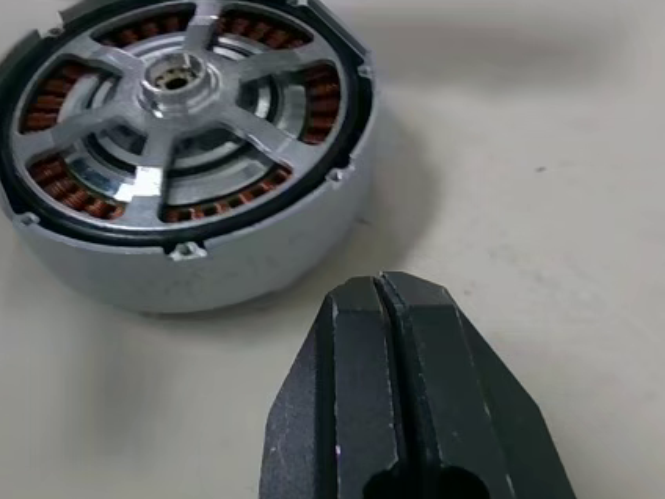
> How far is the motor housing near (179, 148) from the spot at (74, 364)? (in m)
It's about 0.053 meters.
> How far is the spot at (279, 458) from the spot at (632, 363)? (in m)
It's about 0.092 meters.
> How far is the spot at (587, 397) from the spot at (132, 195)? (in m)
It's about 0.101 meters.
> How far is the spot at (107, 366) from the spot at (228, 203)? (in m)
It's about 0.044 meters.
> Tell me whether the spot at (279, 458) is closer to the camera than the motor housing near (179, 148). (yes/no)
Yes.
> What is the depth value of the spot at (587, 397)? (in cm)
Estimated at 12.3 centimeters.
